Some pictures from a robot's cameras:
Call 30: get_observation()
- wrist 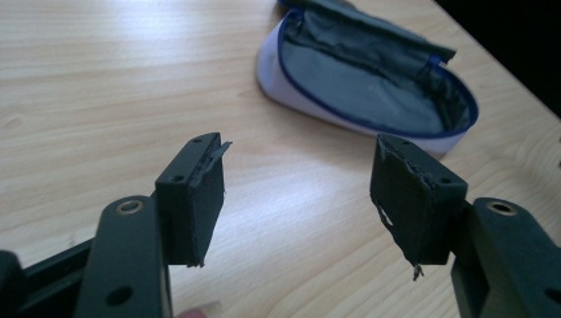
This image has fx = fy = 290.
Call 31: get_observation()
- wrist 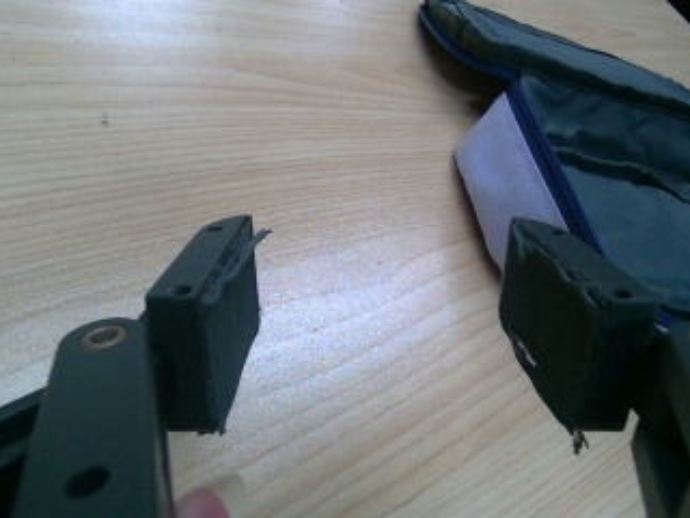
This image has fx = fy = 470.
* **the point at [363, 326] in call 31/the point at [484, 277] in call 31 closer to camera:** point at [363, 326] in call 31
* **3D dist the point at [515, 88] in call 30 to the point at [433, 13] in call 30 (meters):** 0.184
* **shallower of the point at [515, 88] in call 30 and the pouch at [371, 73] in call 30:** pouch at [371, 73] in call 30
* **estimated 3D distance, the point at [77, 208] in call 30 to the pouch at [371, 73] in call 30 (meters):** 0.303
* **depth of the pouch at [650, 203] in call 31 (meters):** 0.263
